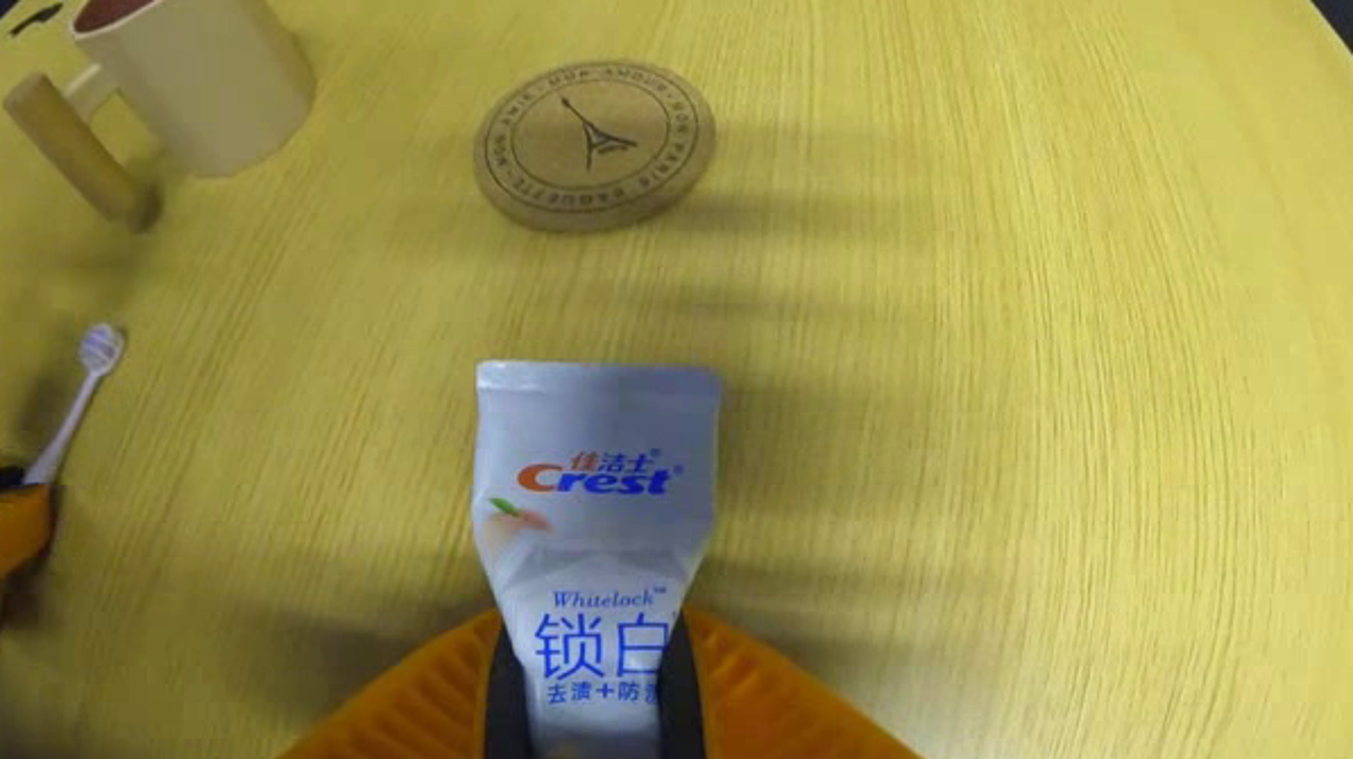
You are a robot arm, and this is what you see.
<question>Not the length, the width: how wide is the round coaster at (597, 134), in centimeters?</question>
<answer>9.6 cm.</answer>
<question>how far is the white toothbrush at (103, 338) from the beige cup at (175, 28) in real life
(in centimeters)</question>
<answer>15.5 cm.</answer>
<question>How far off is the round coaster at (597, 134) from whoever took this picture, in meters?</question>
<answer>0.289 m.</answer>
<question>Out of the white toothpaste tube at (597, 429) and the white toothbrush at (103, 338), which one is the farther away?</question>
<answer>The white toothbrush.</answer>
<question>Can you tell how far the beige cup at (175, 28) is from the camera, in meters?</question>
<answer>0.242 m.</answer>
